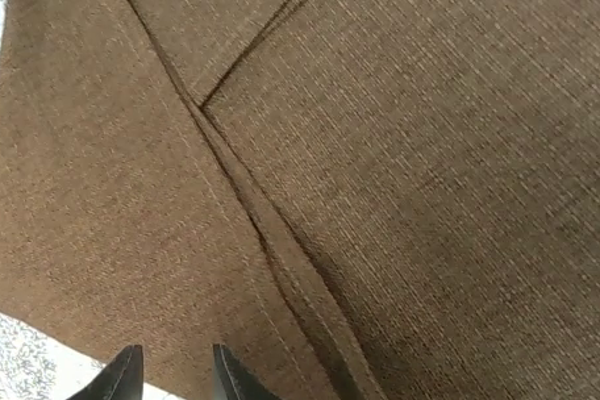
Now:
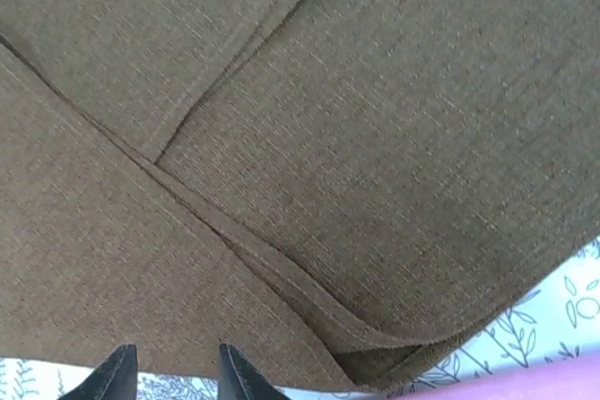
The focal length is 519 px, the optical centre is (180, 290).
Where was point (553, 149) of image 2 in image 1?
out of view
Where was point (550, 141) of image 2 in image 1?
out of view
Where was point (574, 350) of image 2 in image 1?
out of view
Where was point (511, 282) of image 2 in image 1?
out of view
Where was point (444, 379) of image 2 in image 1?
out of view
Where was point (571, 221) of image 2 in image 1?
out of view
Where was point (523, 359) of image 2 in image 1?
out of view
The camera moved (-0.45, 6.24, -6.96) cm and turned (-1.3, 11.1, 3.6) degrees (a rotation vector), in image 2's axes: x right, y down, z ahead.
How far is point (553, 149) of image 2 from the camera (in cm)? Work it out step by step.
Match in image 1: out of view, so can't triangulate
Estimated depth: about 18.8 cm
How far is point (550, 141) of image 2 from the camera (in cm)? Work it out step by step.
Match in image 1: out of view, so can't triangulate
Estimated depth: about 18.8 cm
